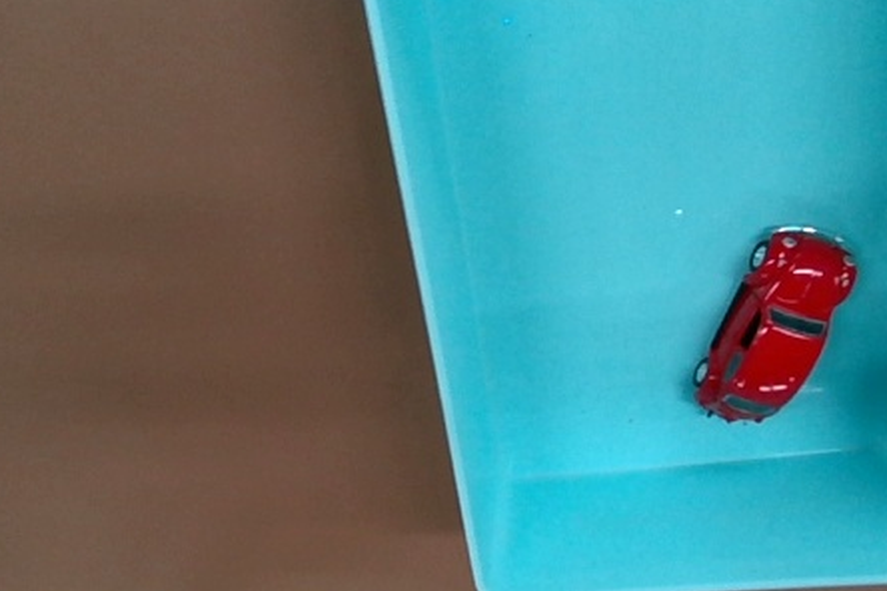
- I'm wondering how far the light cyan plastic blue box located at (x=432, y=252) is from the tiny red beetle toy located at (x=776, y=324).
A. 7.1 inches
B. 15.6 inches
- A
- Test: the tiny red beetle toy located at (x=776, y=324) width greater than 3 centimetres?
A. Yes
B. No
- A
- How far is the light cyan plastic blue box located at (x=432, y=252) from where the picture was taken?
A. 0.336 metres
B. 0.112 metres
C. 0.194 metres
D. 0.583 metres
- A
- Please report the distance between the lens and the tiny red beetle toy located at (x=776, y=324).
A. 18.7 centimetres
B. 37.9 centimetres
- B
